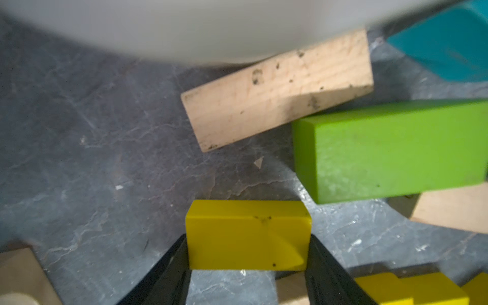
[request] In 'from the camera, the yellow brick at (383, 287) is on the ___ of the yellow block at (253, 234)', which option is incorrect, right or left?
[reply] left
[request] Would the green block at (392, 149) have a smaller row number than the yellow brick at (383, 287) in an image array where row 0 is the top?
[reply] yes
[request] If I want to set a napkin beside the yellow brick at (383, 287) on the side facing the yellow block at (253, 234), which side of the yellow brick at (383, 287) is that in the image, right or left?
[reply] left
[request] Leaving out the nearer of the green block at (392, 149) and the yellow brick at (383, 287) to the camera, is the green block at (392, 149) the one left?
[reply] no
[request] If the camera faces along -z, as in OpenGL, which would have the larger z coordinate, the green block at (392, 149) or the yellow brick at (383, 287)?
[reply] the green block
